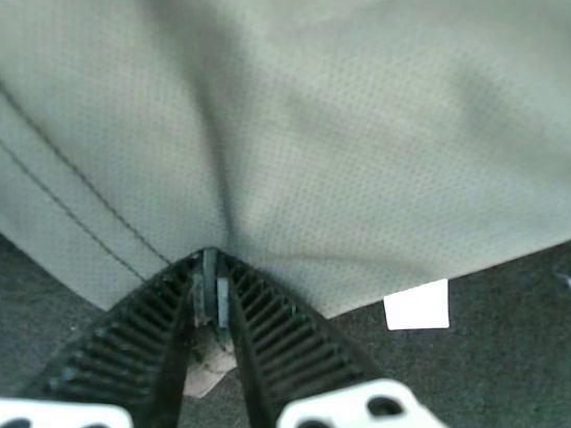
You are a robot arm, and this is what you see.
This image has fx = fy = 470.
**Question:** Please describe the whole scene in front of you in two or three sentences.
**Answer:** A large piece of pale grey fabric, possibly a garment, is spread over a dark surface. My two black ridged fingers are at its lower edge, with a fold of the cloth between them. A small white tag pokes out from under the fabric on the right.

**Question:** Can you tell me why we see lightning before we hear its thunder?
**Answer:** Light travels much faster than sound, so the flash reaches us first.

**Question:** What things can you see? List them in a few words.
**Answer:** Pale grey cloth, white tag, dark surface, gripper fingers

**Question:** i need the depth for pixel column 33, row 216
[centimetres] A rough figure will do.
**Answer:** approx. 13 centimeters

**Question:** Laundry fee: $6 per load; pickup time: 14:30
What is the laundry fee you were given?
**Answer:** The laundry fee is $6 per load.

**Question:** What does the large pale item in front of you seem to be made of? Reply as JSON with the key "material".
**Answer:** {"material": "fabric"}

